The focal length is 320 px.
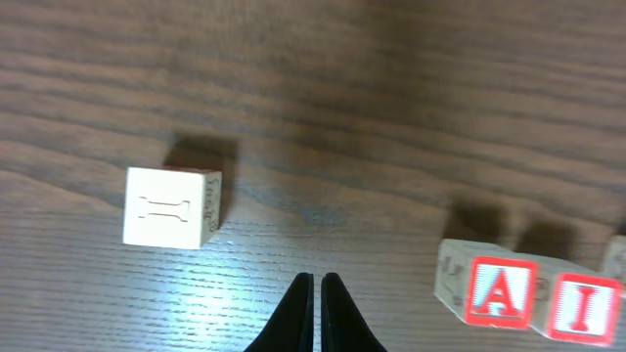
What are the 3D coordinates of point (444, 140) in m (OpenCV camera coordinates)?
(0.065, -0.018, 0.160)

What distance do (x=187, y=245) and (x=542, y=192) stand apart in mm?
174

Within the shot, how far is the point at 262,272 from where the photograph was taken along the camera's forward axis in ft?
0.52

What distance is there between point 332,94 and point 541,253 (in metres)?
0.14

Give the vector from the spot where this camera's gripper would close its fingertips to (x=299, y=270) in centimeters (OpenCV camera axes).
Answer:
(-0.7, 1.3, 6.3)

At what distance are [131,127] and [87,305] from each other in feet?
0.29

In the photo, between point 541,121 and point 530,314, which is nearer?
point 530,314

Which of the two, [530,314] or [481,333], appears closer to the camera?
[530,314]

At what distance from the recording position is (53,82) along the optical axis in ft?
0.48

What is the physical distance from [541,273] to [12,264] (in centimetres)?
24.7

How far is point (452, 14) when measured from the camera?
157 mm

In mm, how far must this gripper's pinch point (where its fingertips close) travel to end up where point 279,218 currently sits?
65

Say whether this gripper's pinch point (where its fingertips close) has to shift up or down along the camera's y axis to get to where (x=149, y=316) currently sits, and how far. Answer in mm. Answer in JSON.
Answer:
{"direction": "down", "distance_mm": 35}

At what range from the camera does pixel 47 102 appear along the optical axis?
0.15 metres

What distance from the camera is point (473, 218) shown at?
0.533ft

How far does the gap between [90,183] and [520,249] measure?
21.8 centimetres

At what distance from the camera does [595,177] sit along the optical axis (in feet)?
0.54

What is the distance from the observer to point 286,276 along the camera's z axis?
158mm

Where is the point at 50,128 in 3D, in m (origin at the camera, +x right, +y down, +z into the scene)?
(-0.125, -0.023, 0.148)

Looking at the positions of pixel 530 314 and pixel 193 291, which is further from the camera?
pixel 193 291

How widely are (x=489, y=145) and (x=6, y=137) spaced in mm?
234

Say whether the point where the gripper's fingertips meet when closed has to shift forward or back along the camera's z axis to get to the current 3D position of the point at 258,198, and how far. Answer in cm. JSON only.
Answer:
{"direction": "forward", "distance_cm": 6.0}

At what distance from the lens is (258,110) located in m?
0.15

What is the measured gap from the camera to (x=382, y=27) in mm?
155

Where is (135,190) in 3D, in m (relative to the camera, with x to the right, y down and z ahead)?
(-0.070, 0.005, 0.122)
